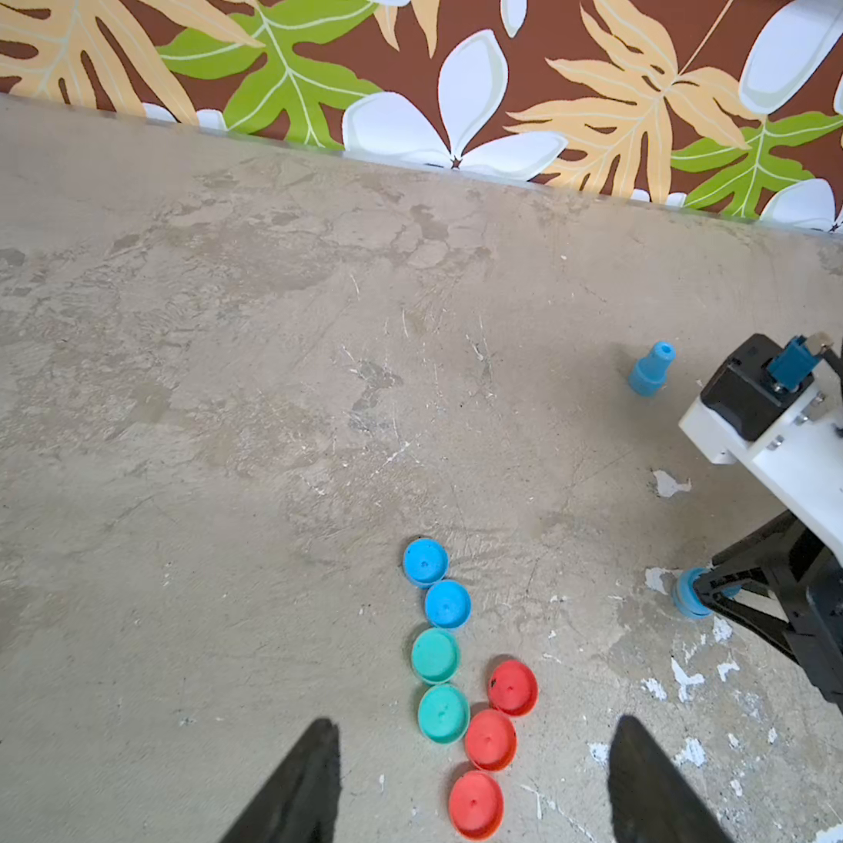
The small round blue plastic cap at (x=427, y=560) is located 21.1cm from the end effector's fingertips.
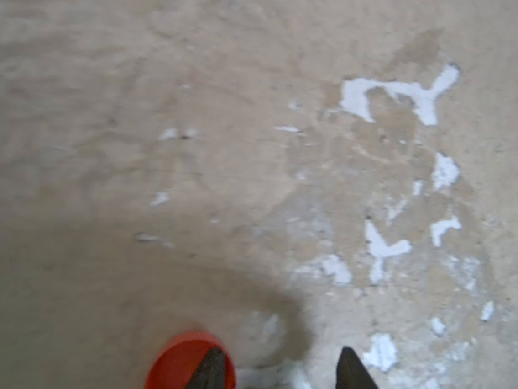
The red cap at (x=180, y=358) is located 3.2cm from the end effector's fingertips.
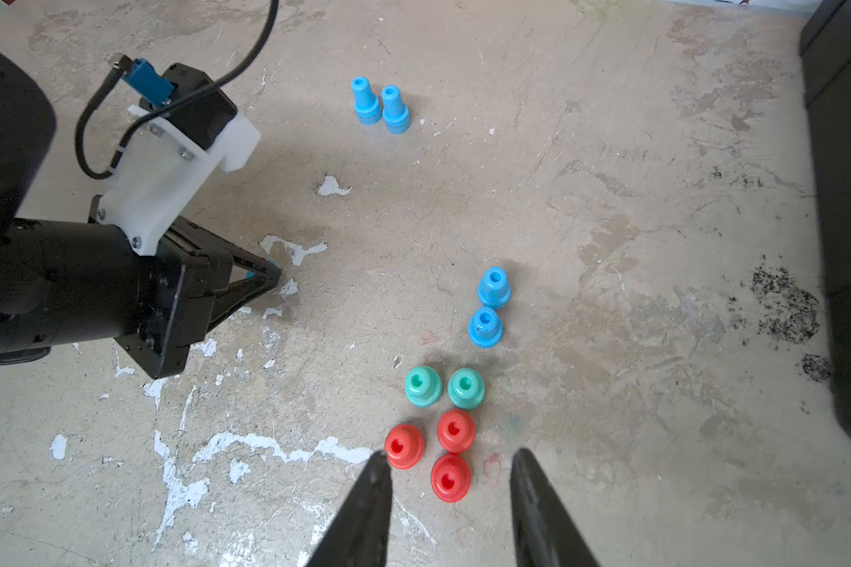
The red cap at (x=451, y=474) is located 14.3cm from the end effector's fingertips.
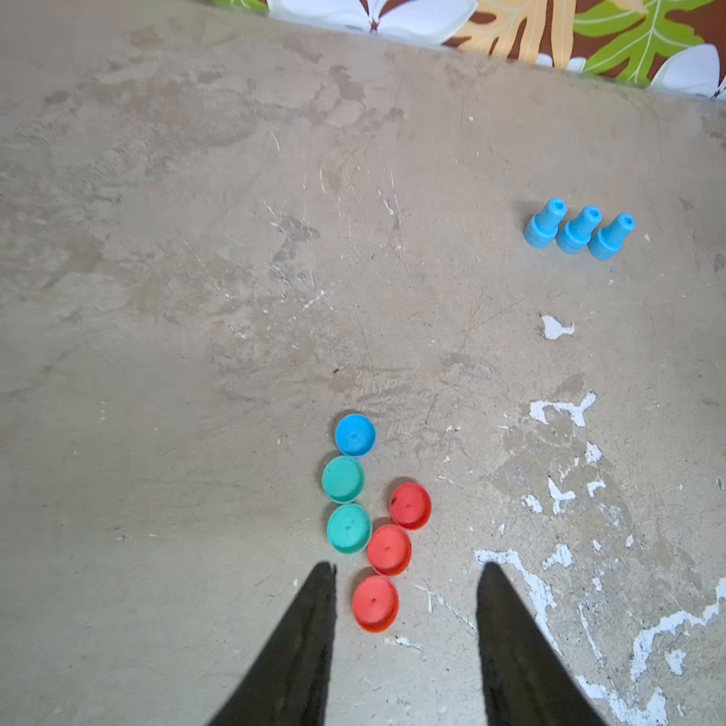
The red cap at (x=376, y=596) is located 16.0cm from the end effector's fingertips.
